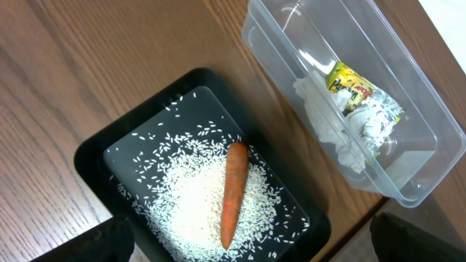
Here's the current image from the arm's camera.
The gripper tips — how far from the black tray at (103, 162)?
a) 6 centimeters
b) 27 centimeters
c) 12 centimeters

b

Compute the distance along the gripper's forward axis from the finger tips to the carrot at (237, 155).
a) 20 centimeters
b) 13 centimeters
c) 9 centimeters

a

